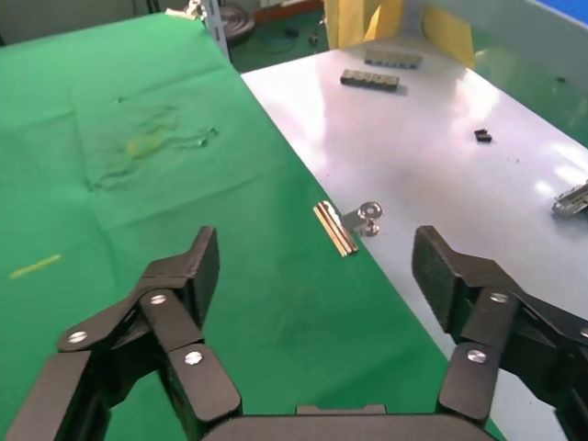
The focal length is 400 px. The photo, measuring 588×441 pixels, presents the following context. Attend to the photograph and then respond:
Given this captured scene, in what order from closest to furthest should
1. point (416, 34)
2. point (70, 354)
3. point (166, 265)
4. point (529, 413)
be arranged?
point (70, 354)
point (166, 265)
point (529, 413)
point (416, 34)

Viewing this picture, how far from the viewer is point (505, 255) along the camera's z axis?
1.462 ft

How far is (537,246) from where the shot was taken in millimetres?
452

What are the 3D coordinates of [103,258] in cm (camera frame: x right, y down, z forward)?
(-20.5, 4.1, 43.0)

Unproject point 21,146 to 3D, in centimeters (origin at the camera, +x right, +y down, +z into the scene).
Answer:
(-37.9, -10.3, 55.5)

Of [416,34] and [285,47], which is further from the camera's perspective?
[285,47]

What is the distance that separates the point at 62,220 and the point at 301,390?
338 millimetres

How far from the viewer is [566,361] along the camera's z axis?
9.6 centimetres

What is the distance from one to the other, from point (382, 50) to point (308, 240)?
577mm

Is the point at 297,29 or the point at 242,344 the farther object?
the point at 297,29

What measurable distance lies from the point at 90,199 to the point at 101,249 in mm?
82

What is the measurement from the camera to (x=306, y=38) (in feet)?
7.485

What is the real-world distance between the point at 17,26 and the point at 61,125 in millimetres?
1916

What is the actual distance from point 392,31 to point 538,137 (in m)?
0.447

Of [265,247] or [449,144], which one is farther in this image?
[449,144]

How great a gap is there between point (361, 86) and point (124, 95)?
414 millimetres

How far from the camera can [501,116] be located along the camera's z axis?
25.31 inches

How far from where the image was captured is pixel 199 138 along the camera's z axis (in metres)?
0.551

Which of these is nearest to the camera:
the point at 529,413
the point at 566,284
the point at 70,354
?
the point at 70,354

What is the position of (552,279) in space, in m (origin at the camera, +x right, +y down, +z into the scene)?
(0.275, 0.063, 0.422)

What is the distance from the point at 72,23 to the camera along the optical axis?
2077 mm

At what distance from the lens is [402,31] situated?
34.50 inches

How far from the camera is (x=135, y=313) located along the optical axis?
10.9 cm
